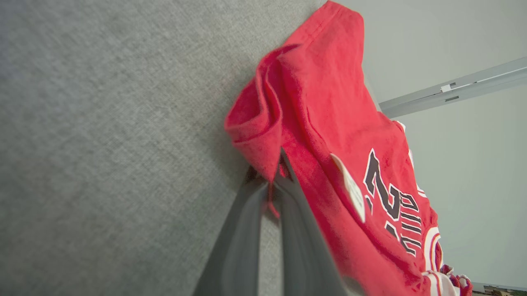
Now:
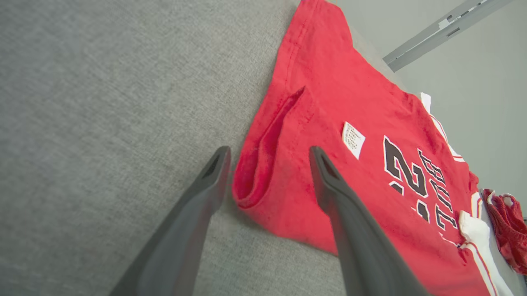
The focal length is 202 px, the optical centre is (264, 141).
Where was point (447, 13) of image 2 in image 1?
[451, 80]
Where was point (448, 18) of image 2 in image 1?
[452, 85]
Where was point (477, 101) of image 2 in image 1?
[454, 168]
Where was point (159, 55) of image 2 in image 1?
[78, 122]
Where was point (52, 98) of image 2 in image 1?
out of view
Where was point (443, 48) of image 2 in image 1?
[438, 111]
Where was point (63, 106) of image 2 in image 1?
out of view
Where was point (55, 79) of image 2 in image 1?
out of view
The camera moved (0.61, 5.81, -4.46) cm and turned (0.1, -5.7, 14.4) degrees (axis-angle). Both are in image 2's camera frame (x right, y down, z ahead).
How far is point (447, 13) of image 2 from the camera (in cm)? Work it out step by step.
Same point in image 1: (451, 80)
Lens distortion: too large to triangulate
Depth by eye ≈ 54.8 cm
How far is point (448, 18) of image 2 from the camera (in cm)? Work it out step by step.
Same point in image 1: (452, 85)
Lens distortion: too large to triangulate
Depth by eye ≈ 55.5 cm
